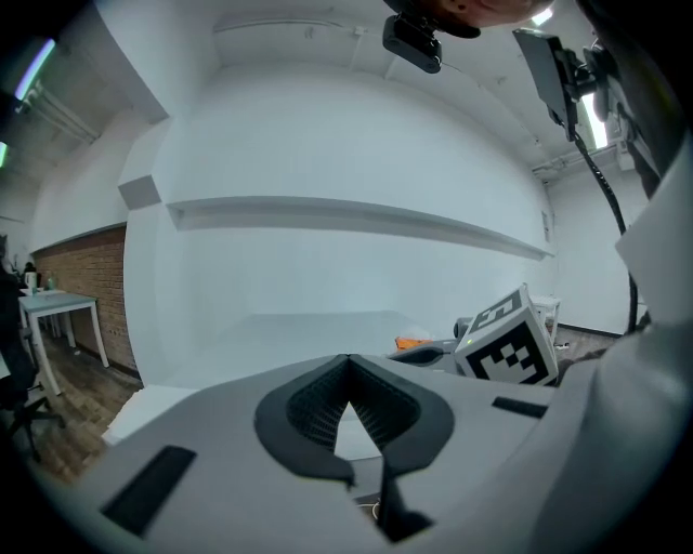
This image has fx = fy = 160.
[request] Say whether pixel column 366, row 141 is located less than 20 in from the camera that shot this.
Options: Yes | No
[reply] No
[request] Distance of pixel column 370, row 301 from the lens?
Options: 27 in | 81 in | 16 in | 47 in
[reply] 47 in
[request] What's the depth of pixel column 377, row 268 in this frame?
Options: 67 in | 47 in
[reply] 47 in
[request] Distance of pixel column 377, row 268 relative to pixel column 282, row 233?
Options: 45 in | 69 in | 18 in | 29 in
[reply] 29 in
